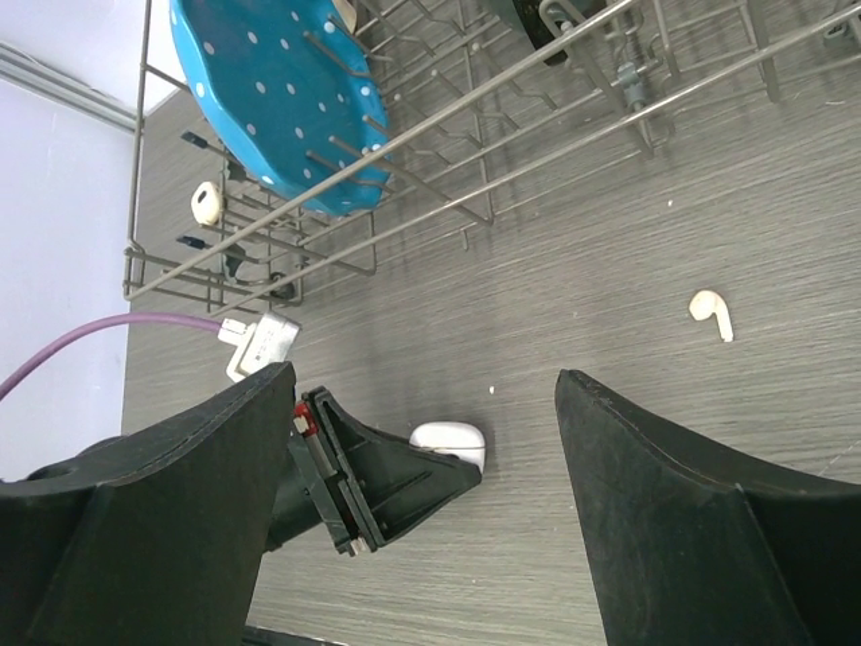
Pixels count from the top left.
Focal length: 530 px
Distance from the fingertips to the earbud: 8.7 inches.
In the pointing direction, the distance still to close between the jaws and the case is 3.7 inches.
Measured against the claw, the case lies right.
